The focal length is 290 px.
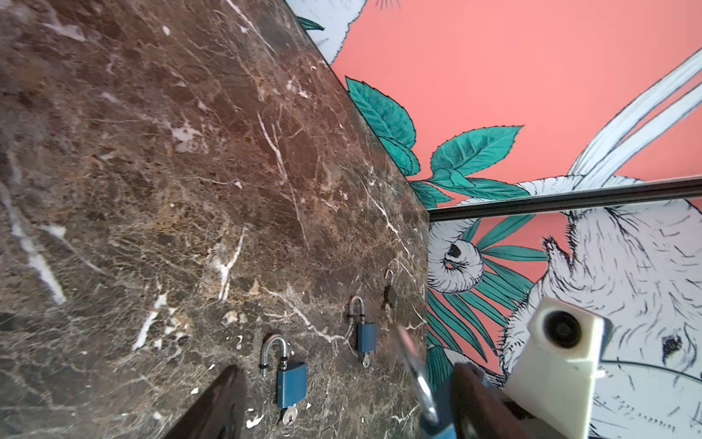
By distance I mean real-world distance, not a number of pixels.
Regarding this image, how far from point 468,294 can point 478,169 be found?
32.8 centimetres

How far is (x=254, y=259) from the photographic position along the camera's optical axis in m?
0.31

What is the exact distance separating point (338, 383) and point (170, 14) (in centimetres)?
44.4

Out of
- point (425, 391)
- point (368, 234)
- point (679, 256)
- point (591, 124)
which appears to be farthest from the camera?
point (679, 256)

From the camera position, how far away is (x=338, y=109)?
480 millimetres

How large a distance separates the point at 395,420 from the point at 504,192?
599mm

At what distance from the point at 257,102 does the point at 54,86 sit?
0.17 m

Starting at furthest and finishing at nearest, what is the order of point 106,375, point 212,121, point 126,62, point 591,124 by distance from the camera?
1. point 591,124
2. point 212,121
3. point 126,62
4. point 106,375

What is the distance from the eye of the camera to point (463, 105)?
0.56m

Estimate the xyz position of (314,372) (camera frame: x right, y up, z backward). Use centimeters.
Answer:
(-4.7, -18.2, -37.3)

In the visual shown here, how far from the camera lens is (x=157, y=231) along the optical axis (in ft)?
0.74

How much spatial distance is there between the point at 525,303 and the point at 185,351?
0.78 meters

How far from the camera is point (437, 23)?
43.0cm

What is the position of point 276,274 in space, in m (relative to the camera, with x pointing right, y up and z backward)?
(-0.085, -0.058, -0.329)

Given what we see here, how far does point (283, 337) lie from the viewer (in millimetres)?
322

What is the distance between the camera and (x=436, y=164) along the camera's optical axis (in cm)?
73.5

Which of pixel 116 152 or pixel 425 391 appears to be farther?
pixel 116 152

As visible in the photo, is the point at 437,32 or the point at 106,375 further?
the point at 437,32

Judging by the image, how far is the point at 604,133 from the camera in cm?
58.4

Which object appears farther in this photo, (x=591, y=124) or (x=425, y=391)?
(x=591, y=124)

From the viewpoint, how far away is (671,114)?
529 millimetres

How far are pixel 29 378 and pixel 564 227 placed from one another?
3.141 ft

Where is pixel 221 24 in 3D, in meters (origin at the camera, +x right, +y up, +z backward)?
(-0.134, 0.188, -0.293)
